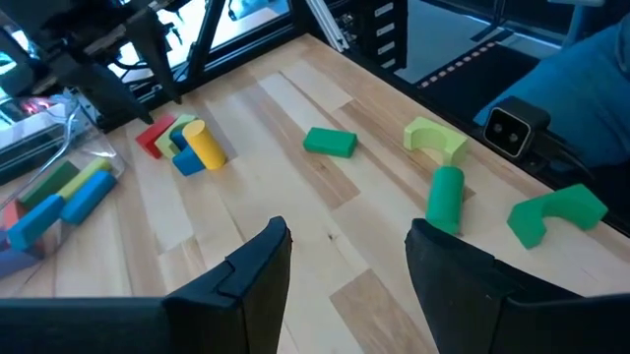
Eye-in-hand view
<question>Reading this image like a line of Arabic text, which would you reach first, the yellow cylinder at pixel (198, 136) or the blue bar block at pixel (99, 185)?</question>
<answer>The yellow cylinder</answer>
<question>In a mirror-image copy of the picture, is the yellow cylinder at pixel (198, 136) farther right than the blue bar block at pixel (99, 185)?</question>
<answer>No</answer>
